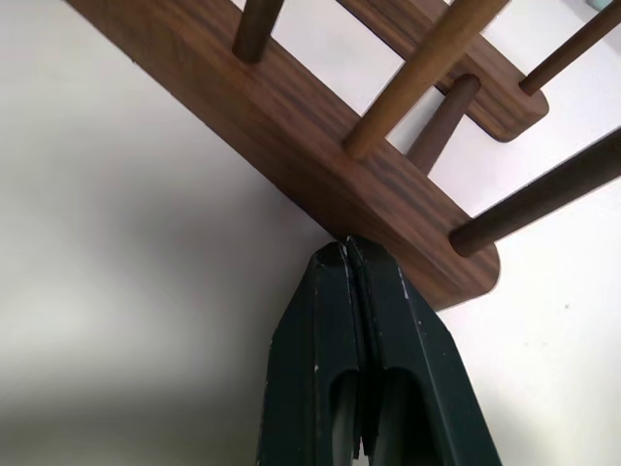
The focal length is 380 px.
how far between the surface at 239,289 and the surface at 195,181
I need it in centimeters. 3.0cm.
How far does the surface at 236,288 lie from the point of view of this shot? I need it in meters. 0.090m.
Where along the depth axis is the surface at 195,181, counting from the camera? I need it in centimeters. 9.8cm.
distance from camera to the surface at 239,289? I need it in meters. 0.091m.
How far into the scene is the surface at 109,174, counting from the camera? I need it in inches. 3.5in.
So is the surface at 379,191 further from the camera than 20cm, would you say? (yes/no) No.
